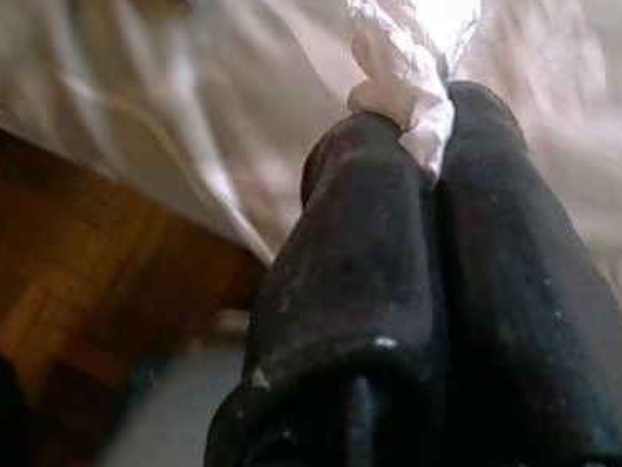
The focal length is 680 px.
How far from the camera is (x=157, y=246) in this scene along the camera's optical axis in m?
0.833

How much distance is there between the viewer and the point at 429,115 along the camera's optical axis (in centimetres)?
7.4

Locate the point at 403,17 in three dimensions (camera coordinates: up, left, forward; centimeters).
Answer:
(2.8, -1.2, 8.4)

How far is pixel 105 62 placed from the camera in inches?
10.66

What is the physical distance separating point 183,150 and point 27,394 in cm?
69.1

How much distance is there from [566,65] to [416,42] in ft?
0.603

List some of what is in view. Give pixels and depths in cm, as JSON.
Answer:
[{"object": "crumpled white tissue", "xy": [413, 15], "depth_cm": 8.3}]

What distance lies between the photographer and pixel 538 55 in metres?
0.242

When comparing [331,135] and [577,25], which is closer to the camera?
[331,135]

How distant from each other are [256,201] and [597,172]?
0.135 m

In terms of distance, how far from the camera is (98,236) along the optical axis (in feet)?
2.762

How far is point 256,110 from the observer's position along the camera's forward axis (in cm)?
26.6

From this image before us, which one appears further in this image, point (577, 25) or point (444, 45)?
point (577, 25)

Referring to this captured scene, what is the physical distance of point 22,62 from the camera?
28.6 cm

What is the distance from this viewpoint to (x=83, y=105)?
0.947ft

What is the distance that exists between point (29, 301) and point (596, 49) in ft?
2.551

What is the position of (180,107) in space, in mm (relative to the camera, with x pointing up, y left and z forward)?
(51, 52, 273)

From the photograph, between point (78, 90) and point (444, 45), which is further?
point (78, 90)
